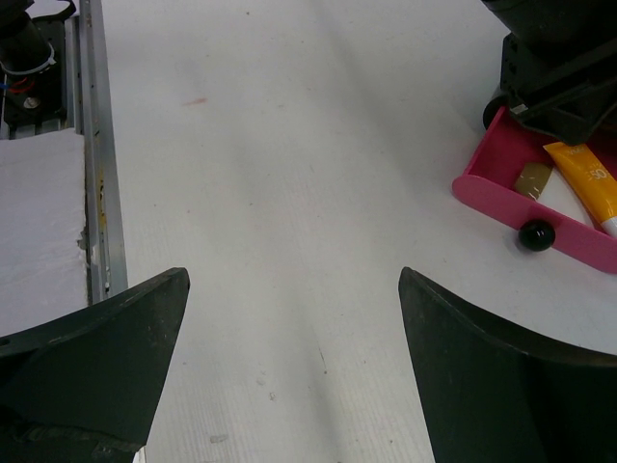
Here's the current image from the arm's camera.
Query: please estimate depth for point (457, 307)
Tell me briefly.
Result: Point (457, 307) sits about 104 mm away.
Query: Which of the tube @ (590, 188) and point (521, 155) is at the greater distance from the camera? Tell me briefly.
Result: That would be point (521, 155).
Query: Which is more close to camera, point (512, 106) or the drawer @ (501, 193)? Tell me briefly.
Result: Point (512, 106) is closer.
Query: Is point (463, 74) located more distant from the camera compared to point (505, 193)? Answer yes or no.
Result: yes
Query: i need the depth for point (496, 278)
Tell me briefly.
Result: The camera is 356 mm from point (496, 278).
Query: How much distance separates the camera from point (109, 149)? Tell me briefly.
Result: 441 mm.
